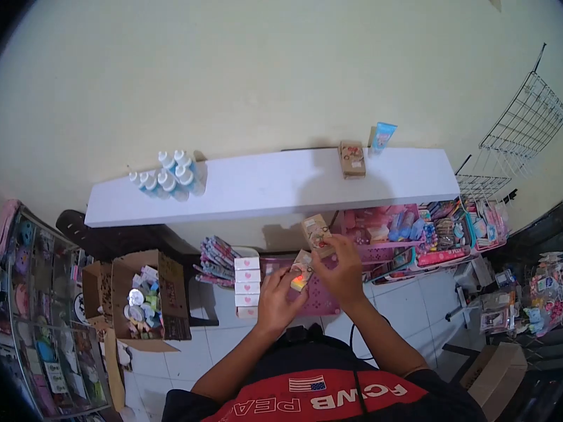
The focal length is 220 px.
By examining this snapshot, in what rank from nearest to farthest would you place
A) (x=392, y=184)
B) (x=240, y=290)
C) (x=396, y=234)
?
(x=392, y=184) → (x=240, y=290) → (x=396, y=234)

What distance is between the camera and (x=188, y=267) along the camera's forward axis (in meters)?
1.44

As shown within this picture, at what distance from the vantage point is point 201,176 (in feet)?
1.69

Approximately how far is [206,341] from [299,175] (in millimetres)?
1275

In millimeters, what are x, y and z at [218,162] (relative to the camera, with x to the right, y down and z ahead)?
(-169, -127, 551)

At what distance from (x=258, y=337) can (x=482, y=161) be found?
921 millimetres

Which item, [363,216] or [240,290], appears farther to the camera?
[363,216]

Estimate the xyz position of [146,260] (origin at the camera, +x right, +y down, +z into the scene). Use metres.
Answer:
(-0.709, 0.259, 0.957)

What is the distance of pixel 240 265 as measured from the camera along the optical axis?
54.9 cm

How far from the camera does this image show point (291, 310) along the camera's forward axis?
0.41 metres

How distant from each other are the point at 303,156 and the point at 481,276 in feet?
5.46

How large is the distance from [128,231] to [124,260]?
0.494ft

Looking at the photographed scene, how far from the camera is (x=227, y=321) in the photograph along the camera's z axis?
4.176 ft

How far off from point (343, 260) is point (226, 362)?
0.32 meters

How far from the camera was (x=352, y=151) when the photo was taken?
47.1 cm

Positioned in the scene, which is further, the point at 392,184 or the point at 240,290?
the point at 240,290

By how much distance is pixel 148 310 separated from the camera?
762mm

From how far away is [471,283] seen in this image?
1.11 meters

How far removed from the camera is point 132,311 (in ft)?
2.35

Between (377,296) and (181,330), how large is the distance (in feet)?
4.07

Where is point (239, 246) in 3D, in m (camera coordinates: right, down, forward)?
(-0.243, 0.208, 1.229)

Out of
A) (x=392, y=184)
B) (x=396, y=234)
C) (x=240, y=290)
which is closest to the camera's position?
(x=392, y=184)
